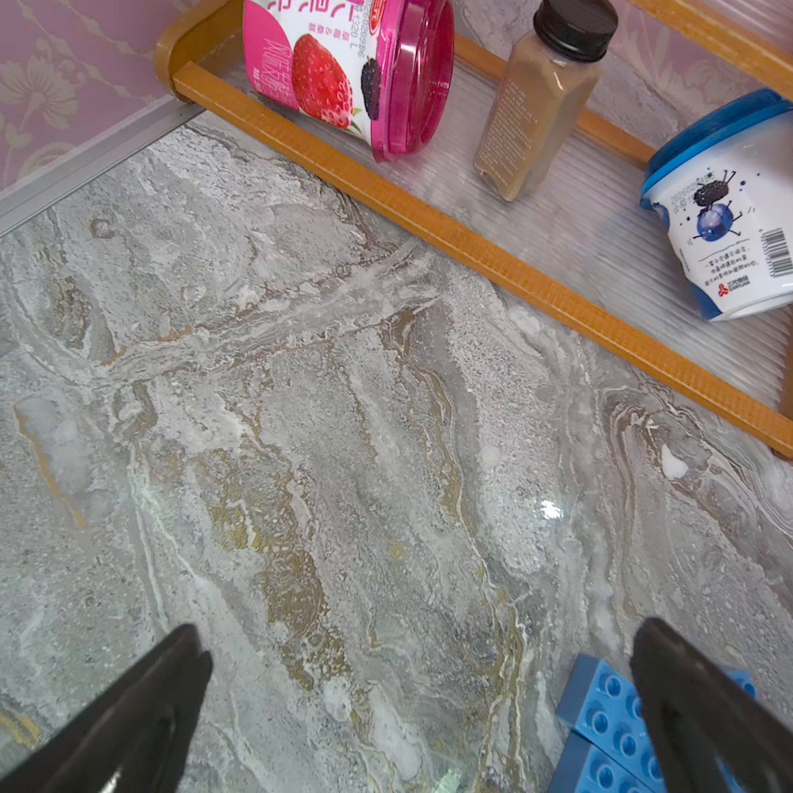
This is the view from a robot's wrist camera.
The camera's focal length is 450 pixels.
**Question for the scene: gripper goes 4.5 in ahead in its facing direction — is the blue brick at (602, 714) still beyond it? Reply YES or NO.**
NO

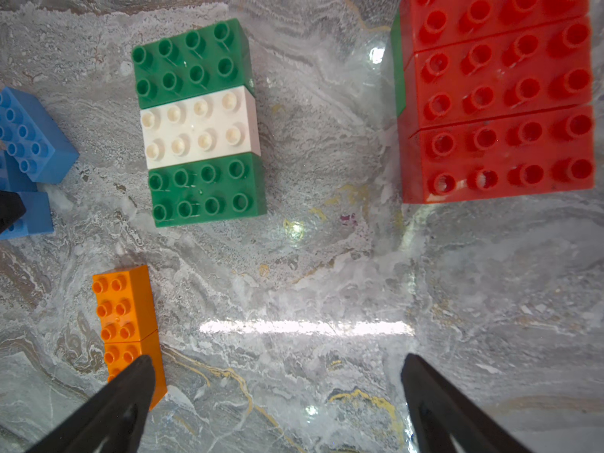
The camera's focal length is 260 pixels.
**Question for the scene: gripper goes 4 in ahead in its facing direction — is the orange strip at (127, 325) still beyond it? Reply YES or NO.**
NO

